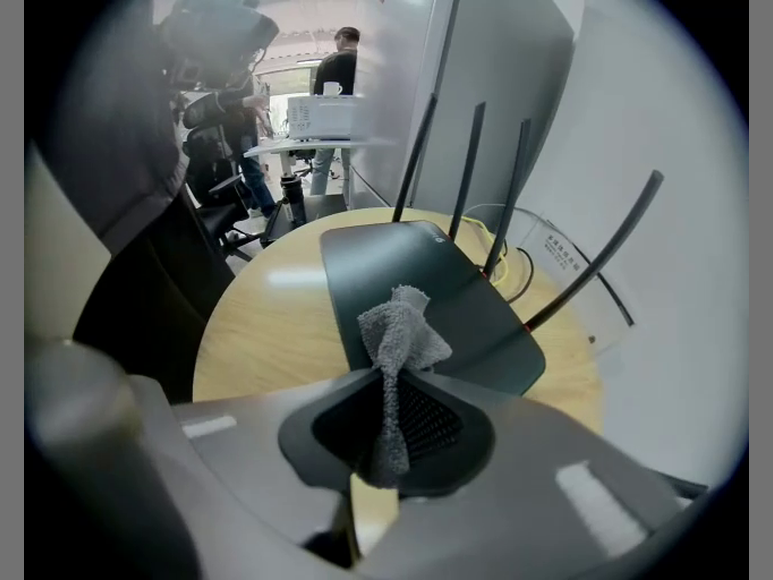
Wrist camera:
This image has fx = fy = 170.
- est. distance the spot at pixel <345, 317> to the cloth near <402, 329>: 5.1 centimeters.
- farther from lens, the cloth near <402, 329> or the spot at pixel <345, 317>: The spot at pixel <345, 317>.
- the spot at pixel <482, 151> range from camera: 37.8 centimeters.
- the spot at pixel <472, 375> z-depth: 11.8 centimeters.
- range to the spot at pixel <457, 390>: 7.1 centimeters.
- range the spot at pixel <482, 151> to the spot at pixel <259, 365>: 65.8 centimeters.
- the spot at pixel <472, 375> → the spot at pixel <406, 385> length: 6.4 centimeters.
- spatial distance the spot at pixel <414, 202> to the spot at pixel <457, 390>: 46.5 centimeters.
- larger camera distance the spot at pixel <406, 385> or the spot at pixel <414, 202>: The spot at pixel <414, 202>.
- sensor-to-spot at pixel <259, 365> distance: 13.7 centimeters.
